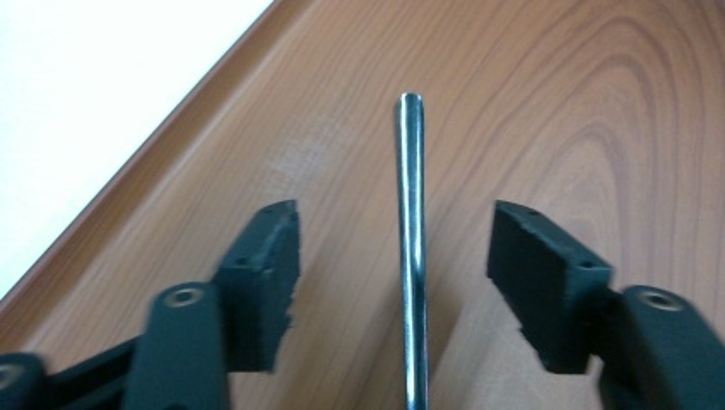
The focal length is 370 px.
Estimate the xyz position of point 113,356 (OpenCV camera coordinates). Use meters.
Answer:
(-0.041, 0.025, 0.060)

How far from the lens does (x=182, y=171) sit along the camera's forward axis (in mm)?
134

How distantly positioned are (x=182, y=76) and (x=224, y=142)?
4.2cm

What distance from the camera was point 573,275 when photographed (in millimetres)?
68

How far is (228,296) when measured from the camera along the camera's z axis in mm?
68

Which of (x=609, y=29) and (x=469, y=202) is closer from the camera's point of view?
(x=469, y=202)

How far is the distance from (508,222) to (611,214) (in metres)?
0.08

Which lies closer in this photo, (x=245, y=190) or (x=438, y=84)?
(x=245, y=190)

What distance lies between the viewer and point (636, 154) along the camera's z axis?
150mm

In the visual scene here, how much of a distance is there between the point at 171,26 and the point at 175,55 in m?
0.02

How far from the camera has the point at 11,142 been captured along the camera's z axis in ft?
0.45

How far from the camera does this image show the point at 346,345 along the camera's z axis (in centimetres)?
11.4

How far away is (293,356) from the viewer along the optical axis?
11.2 cm

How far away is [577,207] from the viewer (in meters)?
0.14

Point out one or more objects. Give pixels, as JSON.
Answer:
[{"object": "handle", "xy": [411, 248]}]

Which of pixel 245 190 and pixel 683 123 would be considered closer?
pixel 245 190

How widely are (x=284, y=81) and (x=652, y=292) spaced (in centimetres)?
13.8

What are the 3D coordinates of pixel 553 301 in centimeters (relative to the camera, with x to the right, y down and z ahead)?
(3.7, 1.9, 7.2)
